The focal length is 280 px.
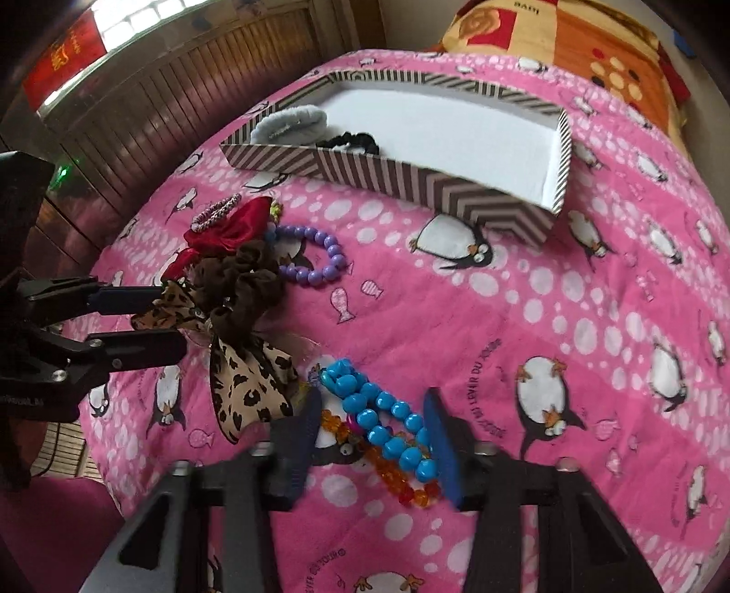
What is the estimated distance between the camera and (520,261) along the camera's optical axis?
16.0 cm

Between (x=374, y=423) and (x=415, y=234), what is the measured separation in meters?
0.12

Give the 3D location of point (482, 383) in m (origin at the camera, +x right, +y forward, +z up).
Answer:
(0.059, 0.134, -0.031)

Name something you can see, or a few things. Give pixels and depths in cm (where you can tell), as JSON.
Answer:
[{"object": "blue bead bracelet", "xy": [388, 424]}, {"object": "orange bead bracelet", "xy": [388, 469]}, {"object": "bow", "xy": [246, 383], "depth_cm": 12.3}]

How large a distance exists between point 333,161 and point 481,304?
5.87 inches

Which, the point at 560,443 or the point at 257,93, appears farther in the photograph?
the point at 257,93

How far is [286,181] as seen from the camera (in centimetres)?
22.9

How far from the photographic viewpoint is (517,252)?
163mm

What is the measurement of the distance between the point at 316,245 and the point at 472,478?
0.559 feet

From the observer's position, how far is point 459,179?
0.15 metres

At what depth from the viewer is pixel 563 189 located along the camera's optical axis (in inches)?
5.22

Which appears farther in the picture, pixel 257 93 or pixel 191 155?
pixel 257 93

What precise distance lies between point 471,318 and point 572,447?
0.311 ft

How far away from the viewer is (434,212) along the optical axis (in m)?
0.18

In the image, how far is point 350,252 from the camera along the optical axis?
181 mm

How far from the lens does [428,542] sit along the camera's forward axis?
4.09 inches

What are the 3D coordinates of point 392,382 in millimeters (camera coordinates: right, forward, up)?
(13, 143, -30)
